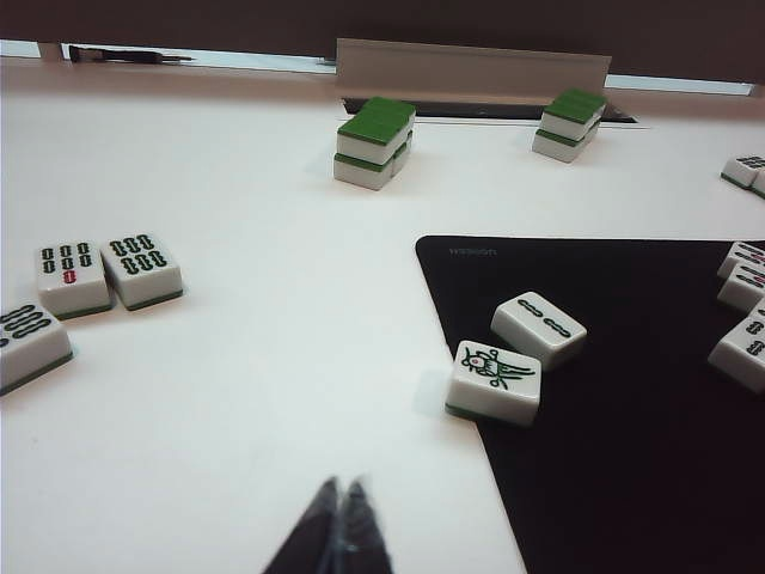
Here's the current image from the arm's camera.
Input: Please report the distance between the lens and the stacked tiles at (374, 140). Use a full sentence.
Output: The scene depth at the stacked tiles at (374, 140) is 44.7 cm.
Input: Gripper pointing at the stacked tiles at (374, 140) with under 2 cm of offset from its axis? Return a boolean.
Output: False
